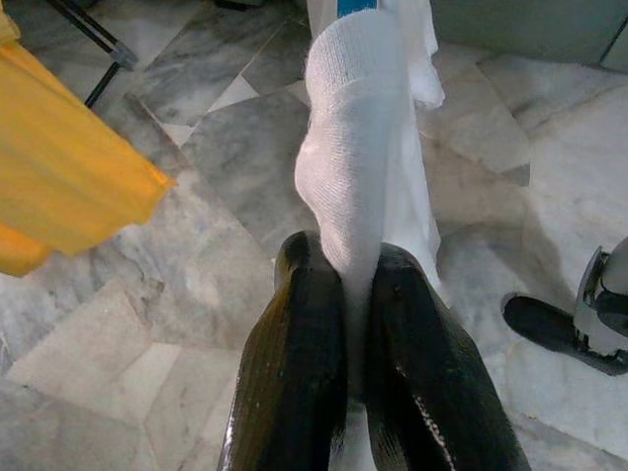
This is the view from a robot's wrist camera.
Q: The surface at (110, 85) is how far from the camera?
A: roughly 46.2 in
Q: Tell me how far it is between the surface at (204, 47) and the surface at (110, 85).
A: roughly 12.1 in
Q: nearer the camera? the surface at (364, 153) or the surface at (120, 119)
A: the surface at (364, 153)
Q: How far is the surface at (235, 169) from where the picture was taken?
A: roughly 37.5 in
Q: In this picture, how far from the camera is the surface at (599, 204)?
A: roughly 28.4 in
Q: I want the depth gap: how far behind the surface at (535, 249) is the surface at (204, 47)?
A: roughly 16.3 in
